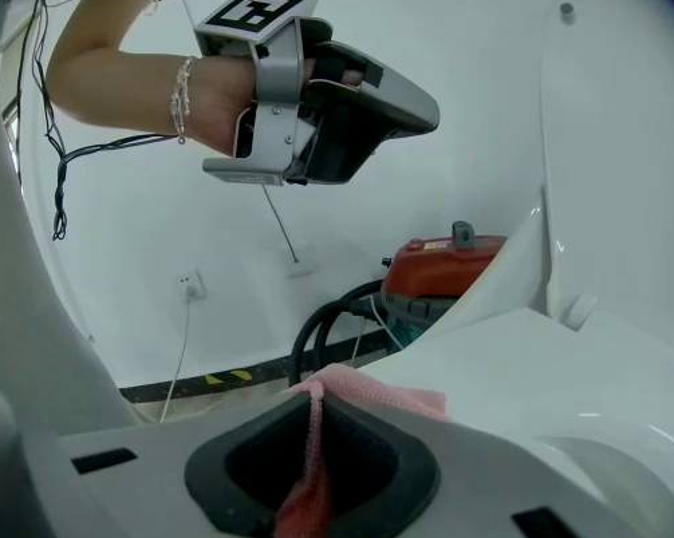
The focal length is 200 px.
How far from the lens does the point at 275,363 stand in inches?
25.71

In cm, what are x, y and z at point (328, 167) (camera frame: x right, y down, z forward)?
(-0.6, -9.5, 18.2)

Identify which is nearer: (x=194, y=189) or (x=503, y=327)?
(x=503, y=327)

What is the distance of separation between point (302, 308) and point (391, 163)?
0.574 metres

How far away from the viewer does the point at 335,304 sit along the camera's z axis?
622mm

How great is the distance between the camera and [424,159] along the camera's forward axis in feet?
2.230

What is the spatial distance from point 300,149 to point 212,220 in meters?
0.541

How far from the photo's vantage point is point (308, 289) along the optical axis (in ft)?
2.129

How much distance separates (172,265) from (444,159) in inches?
40.23

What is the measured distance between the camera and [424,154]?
0.676 m

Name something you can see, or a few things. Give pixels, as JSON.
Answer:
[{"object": "pink cloth", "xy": [359, 386]}, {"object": "white seat", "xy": [559, 367]}]

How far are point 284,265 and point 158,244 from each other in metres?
0.419

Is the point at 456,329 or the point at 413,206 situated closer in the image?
the point at 456,329

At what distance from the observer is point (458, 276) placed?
34.0cm

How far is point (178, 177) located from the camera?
19.61 inches

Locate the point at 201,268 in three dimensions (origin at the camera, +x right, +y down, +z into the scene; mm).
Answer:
(-420, -10, 554)

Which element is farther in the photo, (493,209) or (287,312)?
(493,209)

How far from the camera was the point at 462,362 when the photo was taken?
13.1 centimetres
